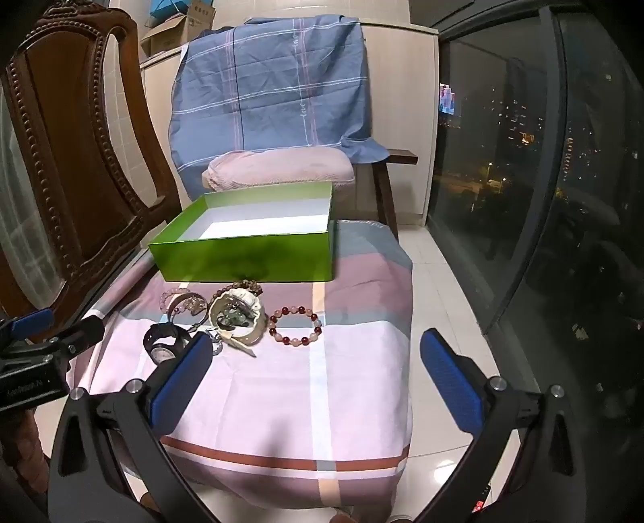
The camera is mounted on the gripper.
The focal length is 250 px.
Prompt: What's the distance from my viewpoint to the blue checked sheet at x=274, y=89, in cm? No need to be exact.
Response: 91 centimetres

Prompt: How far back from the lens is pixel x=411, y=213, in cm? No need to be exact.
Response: 129 centimetres

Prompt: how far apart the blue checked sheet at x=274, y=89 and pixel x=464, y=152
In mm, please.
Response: 892 millimetres

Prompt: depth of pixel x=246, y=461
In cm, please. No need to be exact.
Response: 15 centimetres

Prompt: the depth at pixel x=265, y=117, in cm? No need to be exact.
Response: 98 centimetres

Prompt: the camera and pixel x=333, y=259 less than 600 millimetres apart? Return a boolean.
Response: true

